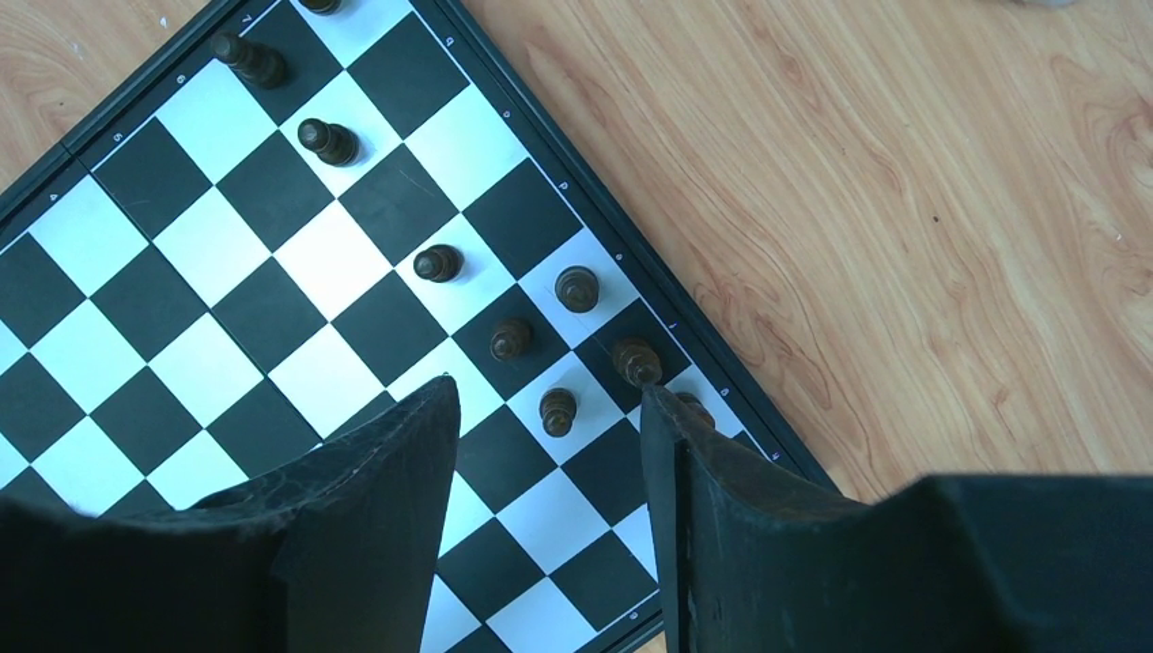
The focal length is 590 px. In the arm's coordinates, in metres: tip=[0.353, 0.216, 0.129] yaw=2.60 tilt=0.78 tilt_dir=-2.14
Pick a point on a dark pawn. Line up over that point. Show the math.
Dark pawn: at (250, 57)
Where the gripper would land: (553, 345)
Error right in the image ≈ -0.109 m
Error up in the image ≈ 0.109 m
Image right, in the arm's axes = (cos(yaw), sin(yaw)) = (cos(2.60), sin(2.60)) = (-0.857, 0.516)
Image up, in the arm's axes = (-sin(yaw), cos(yaw)) = (-0.516, -0.857)
Move = error right × image right + error up × image up = -0.109 × (-0.857, 0.516) + 0.109 × (-0.516, -0.857) = (0.037, -0.150) m
Goal = tip + move = (0.353, 0.216) + (0.037, -0.150) = (0.390, 0.066) m
Length of the move = √(0.037² + (-0.150)²) = 0.154 m
Lined up already (within 0.02 m)? 0.154 ≥ 0.02, so no
